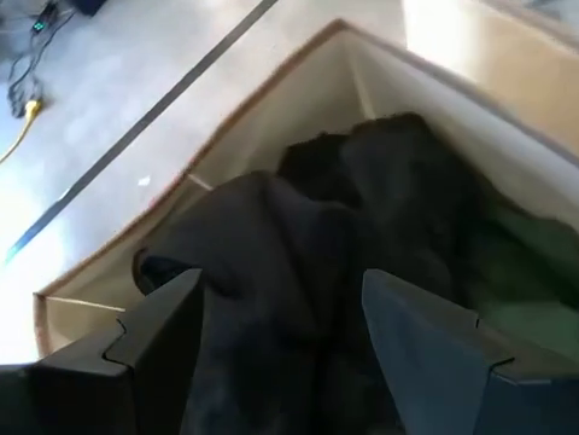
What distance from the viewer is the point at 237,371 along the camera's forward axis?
0.19 m

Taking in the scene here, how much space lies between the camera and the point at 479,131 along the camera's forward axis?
8.77 inches

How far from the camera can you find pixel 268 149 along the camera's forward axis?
0.970 ft

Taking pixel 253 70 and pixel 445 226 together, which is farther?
pixel 253 70

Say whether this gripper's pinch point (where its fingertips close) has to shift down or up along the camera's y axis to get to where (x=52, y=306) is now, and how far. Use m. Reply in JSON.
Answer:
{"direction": "down", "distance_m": 0.046}

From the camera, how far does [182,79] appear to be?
1790 mm

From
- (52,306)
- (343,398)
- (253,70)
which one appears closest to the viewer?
(343,398)

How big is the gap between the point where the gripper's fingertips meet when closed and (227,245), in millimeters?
103

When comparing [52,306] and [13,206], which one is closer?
[52,306]

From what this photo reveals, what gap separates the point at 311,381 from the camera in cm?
19.4

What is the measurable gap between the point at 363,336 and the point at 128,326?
0.495 ft

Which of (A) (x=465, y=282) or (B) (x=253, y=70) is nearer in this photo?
(A) (x=465, y=282)

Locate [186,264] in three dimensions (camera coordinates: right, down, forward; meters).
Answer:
(-0.056, 0.025, 0.206)

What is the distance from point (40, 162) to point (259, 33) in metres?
1.34

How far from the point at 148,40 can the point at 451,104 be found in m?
2.13

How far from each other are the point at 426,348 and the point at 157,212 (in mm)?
224

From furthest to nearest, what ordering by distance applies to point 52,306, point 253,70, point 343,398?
point 253,70 > point 52,306 > point 343,398

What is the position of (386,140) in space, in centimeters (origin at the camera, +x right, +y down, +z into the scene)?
(5.7, -4.6, 23.9)

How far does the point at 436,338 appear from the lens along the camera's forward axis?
2.93 inches

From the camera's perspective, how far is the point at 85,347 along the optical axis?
0.195 ft

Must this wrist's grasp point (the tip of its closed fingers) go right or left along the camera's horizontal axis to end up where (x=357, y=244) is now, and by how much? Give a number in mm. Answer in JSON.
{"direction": "right", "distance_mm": 36}

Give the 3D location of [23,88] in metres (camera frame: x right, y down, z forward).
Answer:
(-1.638, -0.793, 2.254)

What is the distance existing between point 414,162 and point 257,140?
4.39 inches

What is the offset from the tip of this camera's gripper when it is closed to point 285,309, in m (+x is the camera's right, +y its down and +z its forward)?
(-0.002, 0.025, 0.081)

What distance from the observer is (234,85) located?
1.67m

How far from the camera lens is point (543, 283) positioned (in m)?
0.23

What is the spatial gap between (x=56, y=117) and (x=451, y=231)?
2.37 metres
